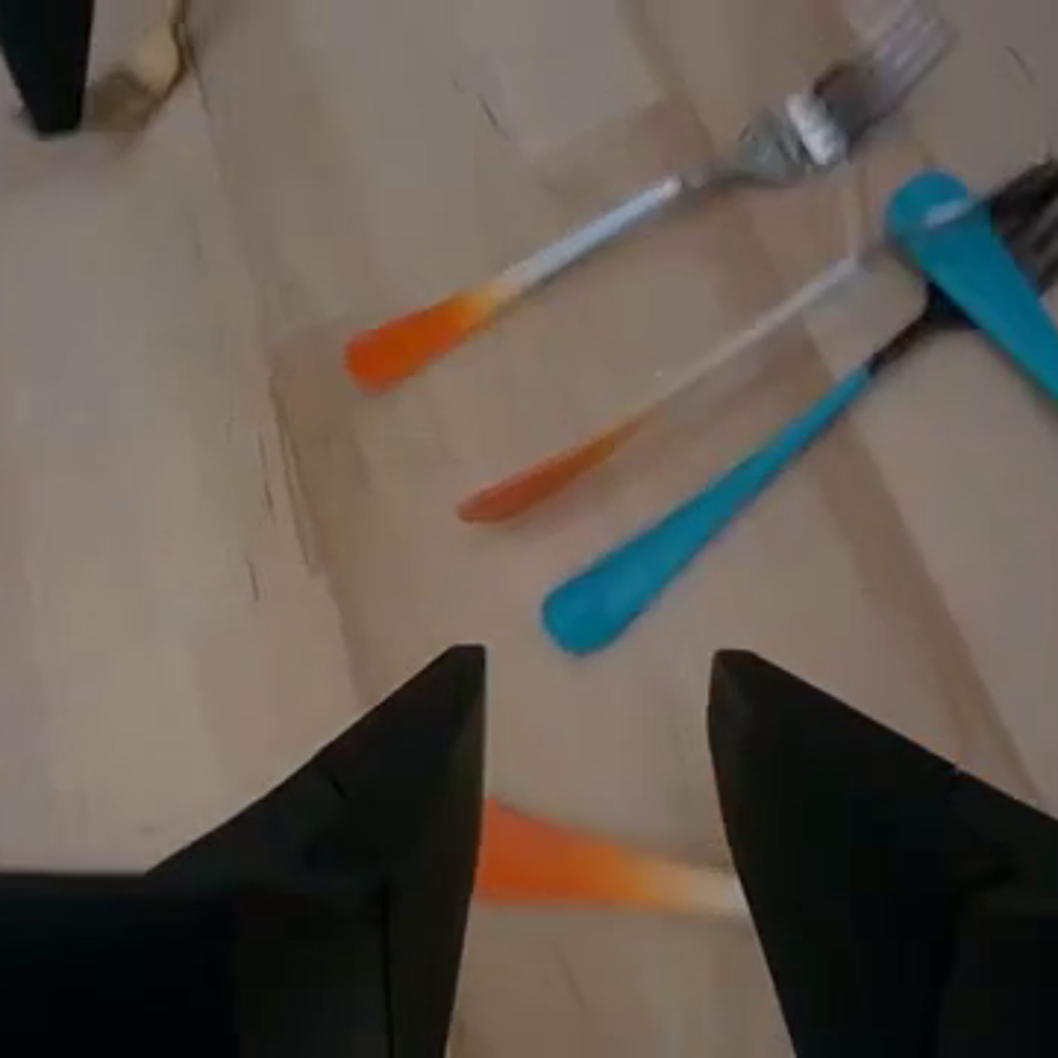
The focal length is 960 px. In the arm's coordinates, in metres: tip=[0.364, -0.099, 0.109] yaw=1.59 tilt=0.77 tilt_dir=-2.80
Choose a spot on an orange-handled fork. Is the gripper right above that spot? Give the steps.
Orange-handled fork: pixel (797, 142)
Where the gripper would land: (726, 803)
Offset right in the picture ≈ 0.033 m
Offset up in the picture ≈ 0.164 m
Picture right, in the arm's axes = (cos(yaw), sin(yaw)) = (cos(1.59), sin(1.59)) = (-0.019, 1.000)
Picture up, in the arm's axes = (-sin(yaw), cos(yaw)) = (-1.000, -0.019)
Move = offset right × picture right + offset up × picture up = 0.033 × (-0.019, 1.000) + 0.164 × (-1.000, -0.019) = (-0.165, 0.030) m
Goal = tip + move = (0.364, -0.099) + (-0.165, 0.030) = (0.199, -0.069) m
Distance to move = √((-0.165)² + 0.030²) = 0.168 m
Lined up (within 0.02 m)? 0.168 ≥ 0.02, so no
